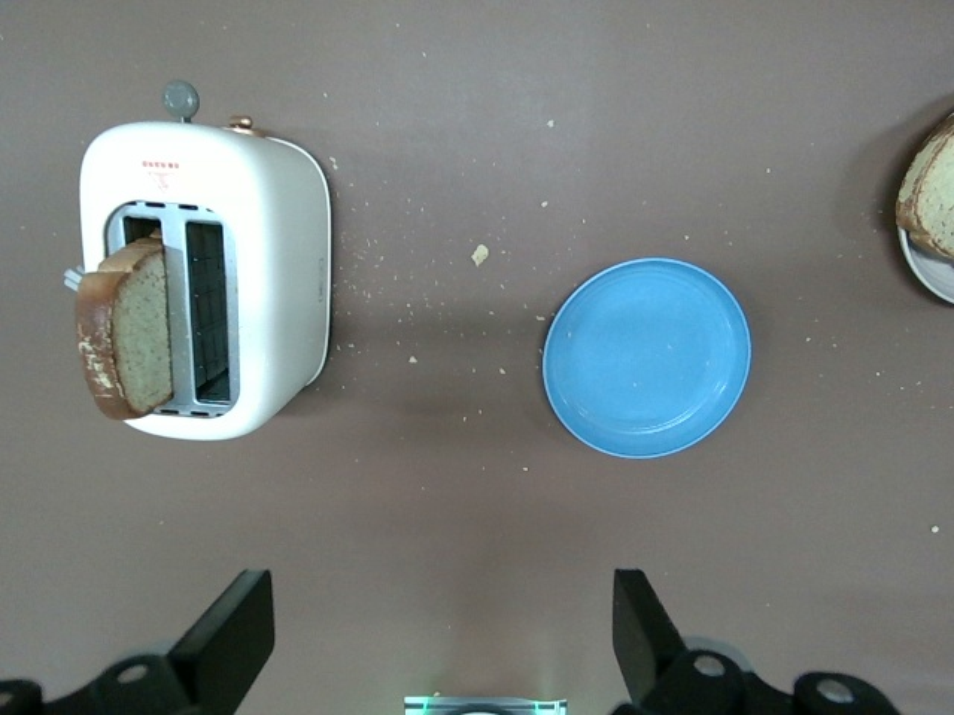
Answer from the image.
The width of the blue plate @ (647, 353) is 7.8 in.
